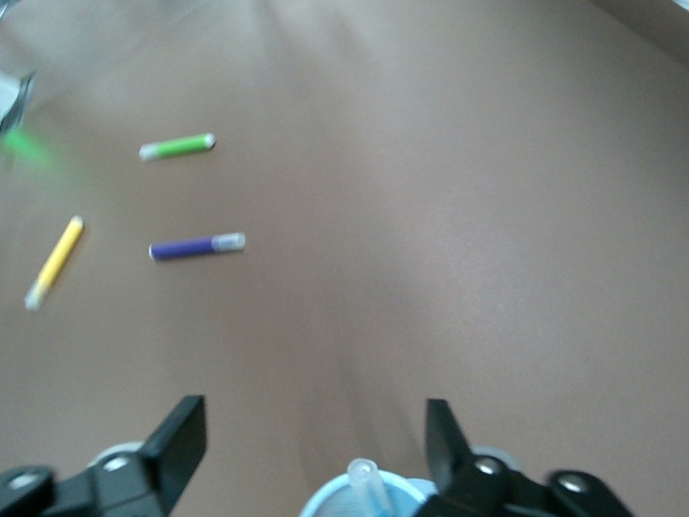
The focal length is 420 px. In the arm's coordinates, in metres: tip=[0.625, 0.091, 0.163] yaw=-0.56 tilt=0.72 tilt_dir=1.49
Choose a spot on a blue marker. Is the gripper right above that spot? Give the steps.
Blue marker: at (223, 242)
Going straight down, the gripper lands at: (418, 445)
Offset right in the image ≈ -0.195 m
Offset up in the image ≈ 0.213 m
Image right, in the arm's axes = (cos(yaw), sin(yaw)) = (cos(-0.56), sin(-0.56)) = (0.847, -0.531)
Image up, in the arm's axes = (-sin(yaw), cos(yaw)) = (0.531, 0.847)
Move = offset right × image right + offset up × image up = -0.195 × (0.847, -0.531) + 0.213 × (0.531, 0.847) = (-0.052, 0.284) m
Target = tip + move = (0.625, 0.091) + (-0.052, 0.284) = (0.573, 0.375) m
Distance to move = √((-0.052)² + 0.284²) = 0.289 m
Lined up (within 0.02 m)? 0.289 ≥ 0.02, so no
